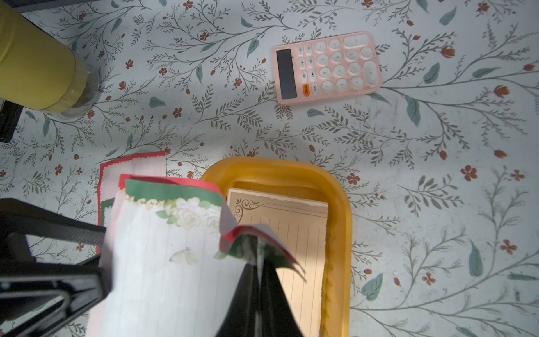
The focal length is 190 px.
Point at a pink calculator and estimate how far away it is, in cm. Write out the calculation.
Location: (328, 68)
Edges: (275, 77), (378, 60)
Size in the image = sqrt((378 - 275)^2 + (77 - 60)^2) = 104 px
Real size: about 14.3 cm
Depth = focal length * real size / size in the image = 190 * 14.3 / 104 = 26.1 cm
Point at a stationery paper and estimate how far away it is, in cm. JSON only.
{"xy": [296, 218], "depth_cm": 23.7}
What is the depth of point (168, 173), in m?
0.294
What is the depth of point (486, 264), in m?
0.211
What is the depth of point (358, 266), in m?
0.232
